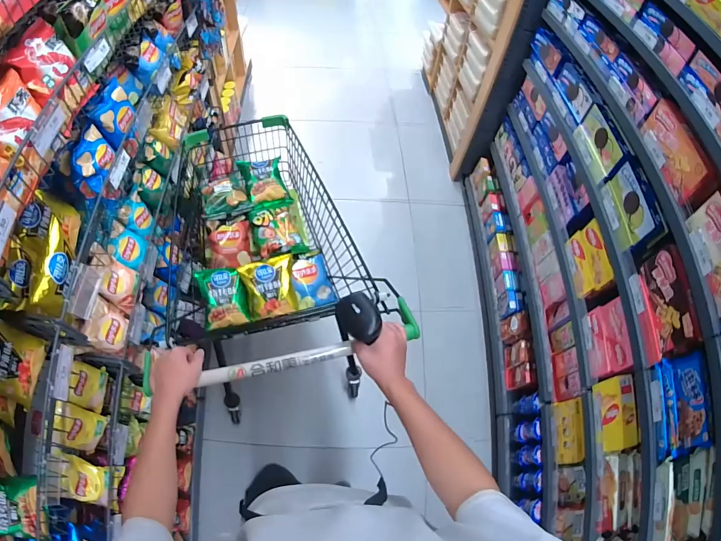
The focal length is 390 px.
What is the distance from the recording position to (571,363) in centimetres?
123.7

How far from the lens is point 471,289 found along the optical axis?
1.929 meters

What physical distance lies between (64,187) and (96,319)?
34.7 centimetres

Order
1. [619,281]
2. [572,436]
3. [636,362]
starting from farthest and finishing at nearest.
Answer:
[572,436] > [619,281] > [636,362]

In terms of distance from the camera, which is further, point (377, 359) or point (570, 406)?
point (570, 406)

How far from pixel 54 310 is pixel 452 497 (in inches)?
28.47

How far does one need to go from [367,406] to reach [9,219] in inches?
56.81

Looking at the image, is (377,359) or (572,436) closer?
(377,359)

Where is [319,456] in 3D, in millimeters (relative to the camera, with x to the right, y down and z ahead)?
(-155, 794, 1498)

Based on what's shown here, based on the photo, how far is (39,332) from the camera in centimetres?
54.8

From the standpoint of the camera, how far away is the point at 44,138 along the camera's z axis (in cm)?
43.8

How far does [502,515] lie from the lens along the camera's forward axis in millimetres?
349

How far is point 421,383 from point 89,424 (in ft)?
4.440

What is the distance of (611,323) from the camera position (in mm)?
978

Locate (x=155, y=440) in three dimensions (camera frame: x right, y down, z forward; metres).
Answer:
(-0.296, 0.256, 0.470)

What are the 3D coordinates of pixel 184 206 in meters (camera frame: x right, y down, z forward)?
(-0.667, -0.247, 1.340)

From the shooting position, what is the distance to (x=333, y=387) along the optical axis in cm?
160.6

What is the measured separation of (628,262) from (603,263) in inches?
5.62

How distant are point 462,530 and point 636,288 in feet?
2.767

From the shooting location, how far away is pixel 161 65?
2.904ft

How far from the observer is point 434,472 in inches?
19.15

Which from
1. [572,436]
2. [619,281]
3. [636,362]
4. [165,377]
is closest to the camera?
[165,377]

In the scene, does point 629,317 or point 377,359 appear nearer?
point 377,359
